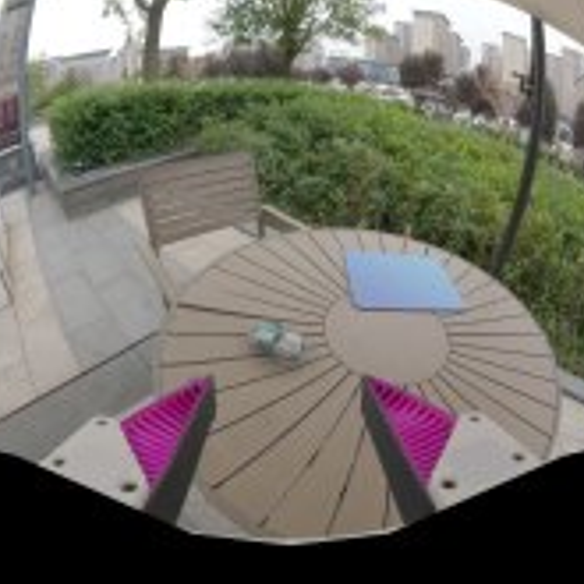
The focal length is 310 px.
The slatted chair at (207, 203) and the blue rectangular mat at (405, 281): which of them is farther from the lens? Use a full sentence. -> From the camera's viewpoint, the farther of the slatted chair at (207, 203) and the blue rectangular mat at (405, 281) is the slatted chair.
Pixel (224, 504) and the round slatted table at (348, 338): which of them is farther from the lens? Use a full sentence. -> From the camera's viewpoint, the farther of pixel (224, 504) and the round slatted table at (348, 338) is the round slatted table at (348, 338).
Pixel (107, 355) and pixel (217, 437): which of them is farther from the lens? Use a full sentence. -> From the camera's viewpoint, the farther of pixel (107, 355) and pixel (217, 437) is pixel (107, 355).
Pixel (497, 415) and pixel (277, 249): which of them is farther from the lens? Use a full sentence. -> From the camera's viewpoint, the farther of pixel (497, 415) and pixel (277, 249) is pixel (277, 249).
